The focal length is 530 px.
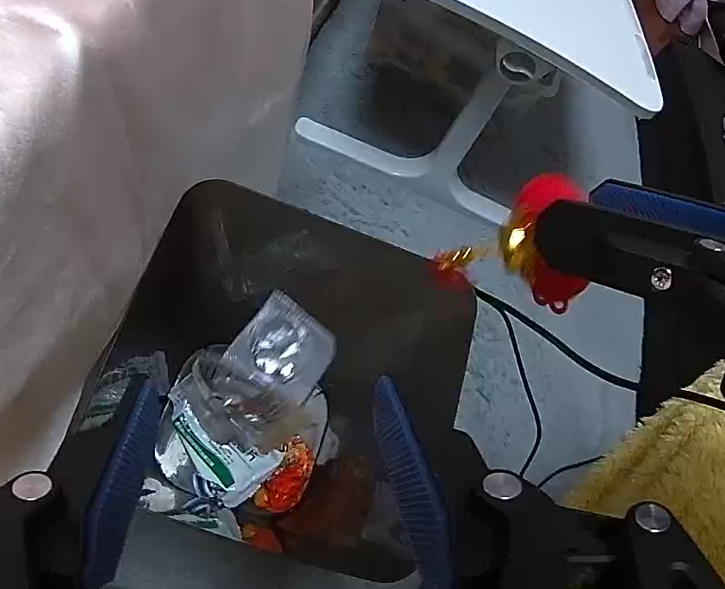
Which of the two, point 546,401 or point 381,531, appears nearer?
point 381,531

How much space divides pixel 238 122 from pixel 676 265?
10.10 inches

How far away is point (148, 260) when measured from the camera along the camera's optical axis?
0.882ft

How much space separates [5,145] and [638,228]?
16.3 centimetres

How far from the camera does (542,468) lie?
570 millimetres

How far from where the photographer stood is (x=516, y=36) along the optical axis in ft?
1.411

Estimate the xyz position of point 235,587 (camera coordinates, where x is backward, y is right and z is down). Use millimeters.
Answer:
(-421, -104, 269)

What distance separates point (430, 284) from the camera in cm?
32.8

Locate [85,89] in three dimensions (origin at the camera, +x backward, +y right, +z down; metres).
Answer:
(-0.139, -0.084, -0.063)

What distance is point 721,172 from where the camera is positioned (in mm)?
645

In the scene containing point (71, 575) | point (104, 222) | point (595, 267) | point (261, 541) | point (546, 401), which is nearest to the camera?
point (71, 575)

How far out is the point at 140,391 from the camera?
101 mm

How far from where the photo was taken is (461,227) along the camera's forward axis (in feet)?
2.131

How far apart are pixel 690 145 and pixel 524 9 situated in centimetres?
44.8

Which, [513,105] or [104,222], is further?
[513,105]

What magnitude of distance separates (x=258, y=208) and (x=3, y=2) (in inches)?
7.71

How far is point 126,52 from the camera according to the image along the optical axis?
15.1cm

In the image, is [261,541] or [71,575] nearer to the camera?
[71,575]

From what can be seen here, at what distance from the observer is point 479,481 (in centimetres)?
8.2

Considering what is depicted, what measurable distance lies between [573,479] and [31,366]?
1.938ft

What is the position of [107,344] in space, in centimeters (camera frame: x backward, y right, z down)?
(-25.5, -13.3, 2.8)

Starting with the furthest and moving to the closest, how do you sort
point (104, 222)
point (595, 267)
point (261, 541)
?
point (261, 541) → point (104, 222) → point (595, 267)

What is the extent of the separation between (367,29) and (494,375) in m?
0.531
